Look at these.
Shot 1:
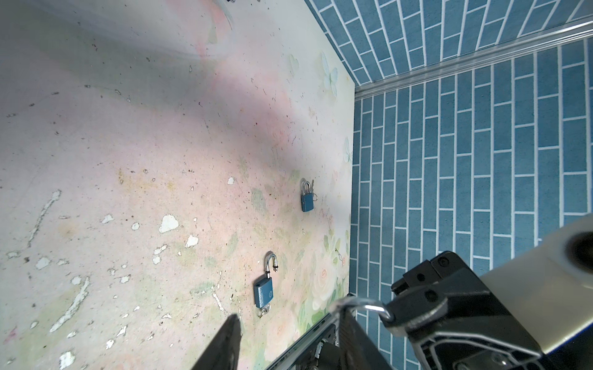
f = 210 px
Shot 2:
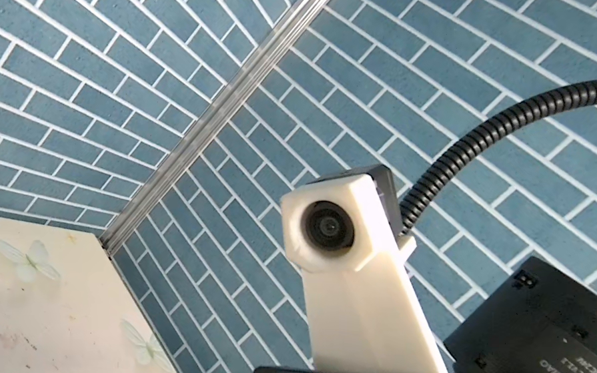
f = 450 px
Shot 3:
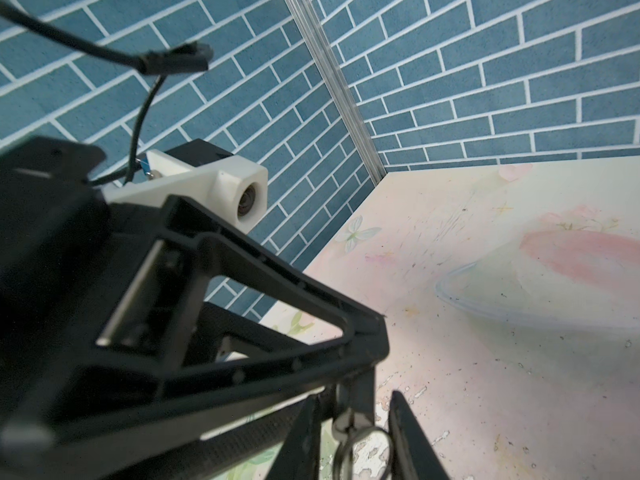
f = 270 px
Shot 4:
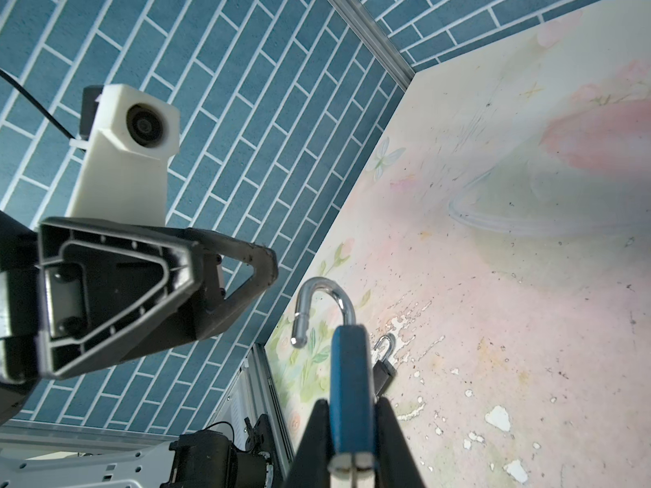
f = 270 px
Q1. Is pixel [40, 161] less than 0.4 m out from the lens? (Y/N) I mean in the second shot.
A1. N.

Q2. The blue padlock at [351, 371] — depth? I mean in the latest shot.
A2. Roughly 0.078 m.

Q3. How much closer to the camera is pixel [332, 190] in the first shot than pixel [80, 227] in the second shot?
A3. 0.191 m.

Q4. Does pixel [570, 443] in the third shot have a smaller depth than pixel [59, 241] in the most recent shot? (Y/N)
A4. N.

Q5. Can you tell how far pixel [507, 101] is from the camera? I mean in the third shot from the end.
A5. Roughly 0.755 m.

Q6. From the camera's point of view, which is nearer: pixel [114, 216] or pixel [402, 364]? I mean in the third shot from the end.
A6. Pixel [402, 364].

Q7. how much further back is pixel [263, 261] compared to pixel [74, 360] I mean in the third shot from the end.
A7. Roughly 0.264 m.

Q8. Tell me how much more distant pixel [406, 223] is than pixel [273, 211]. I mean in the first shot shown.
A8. Roughly 0.320 m.

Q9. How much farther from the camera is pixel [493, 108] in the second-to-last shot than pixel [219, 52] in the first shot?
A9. 0.157 m.

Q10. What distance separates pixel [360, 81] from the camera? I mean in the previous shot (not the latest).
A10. Roughly 0.611 m.

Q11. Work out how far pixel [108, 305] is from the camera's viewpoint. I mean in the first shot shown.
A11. Roughly 0.192 m.

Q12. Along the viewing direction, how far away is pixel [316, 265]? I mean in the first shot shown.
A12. Roughly 0.530 m.

